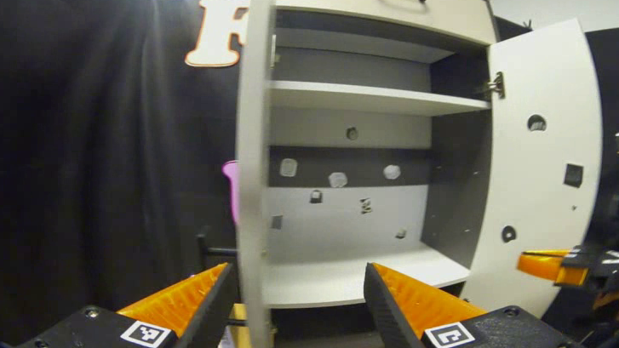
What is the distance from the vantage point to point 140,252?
2.464 feet

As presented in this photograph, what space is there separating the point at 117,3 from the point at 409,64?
0.904 metres

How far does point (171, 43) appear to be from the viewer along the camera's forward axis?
2.365ft

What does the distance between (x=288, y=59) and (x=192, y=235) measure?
2.268ft

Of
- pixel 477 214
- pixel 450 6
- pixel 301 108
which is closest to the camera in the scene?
pixel 450 6

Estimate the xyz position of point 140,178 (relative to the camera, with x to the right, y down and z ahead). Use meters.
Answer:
(-0.548, 0.030, 0.764)

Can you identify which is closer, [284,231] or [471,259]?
[471,259]

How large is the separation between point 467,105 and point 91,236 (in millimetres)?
977

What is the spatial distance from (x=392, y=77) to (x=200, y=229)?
0.804 meters

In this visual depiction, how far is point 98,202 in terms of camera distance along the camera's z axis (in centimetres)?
58.1

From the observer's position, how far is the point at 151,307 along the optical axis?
0.088 m

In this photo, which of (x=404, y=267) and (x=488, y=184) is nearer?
(x=488, y=184)

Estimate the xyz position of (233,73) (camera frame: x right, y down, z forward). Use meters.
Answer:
(-0.239, -0.354, 0.776)

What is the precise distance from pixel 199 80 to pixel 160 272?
2.543ft

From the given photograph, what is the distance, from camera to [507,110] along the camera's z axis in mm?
428

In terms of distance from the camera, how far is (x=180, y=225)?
82.4cm

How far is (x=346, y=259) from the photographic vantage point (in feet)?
2.328

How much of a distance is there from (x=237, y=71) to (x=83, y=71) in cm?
47.5

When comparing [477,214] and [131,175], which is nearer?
[477,214]

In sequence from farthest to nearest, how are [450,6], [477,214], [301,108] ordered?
[301,108] > [477,214] > [450,6]

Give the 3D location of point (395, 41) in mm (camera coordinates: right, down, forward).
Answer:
(202, -341, 535)

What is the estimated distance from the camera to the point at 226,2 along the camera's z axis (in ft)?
2.365

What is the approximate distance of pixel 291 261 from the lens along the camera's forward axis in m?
0.713
